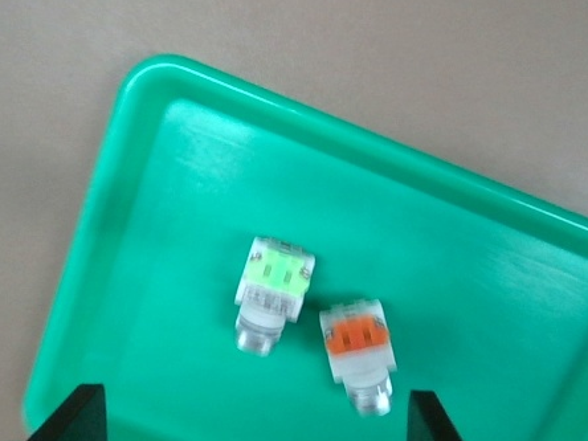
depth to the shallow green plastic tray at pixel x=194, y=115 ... 11.7 inches
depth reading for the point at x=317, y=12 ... 11.3 inches
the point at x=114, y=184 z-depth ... 11.4 inches
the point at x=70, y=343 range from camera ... 12.4 inches
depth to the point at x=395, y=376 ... 12.9 inches
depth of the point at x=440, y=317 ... 12.5 inches
